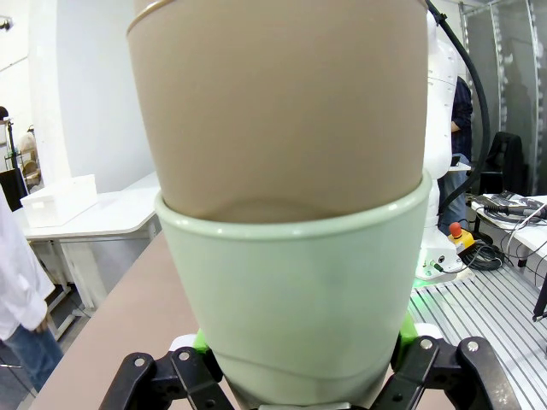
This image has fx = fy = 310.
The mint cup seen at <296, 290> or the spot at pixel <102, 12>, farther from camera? the spot at pixel <102, 12>
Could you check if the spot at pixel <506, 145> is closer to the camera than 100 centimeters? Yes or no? no
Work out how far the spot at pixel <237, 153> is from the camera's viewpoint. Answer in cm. approximately 6.0 centimeters
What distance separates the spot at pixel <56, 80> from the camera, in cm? approximately 142.5 centimeters
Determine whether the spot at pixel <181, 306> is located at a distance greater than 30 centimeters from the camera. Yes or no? yes
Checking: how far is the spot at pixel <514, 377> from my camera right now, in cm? approximately 40.6 centimeters
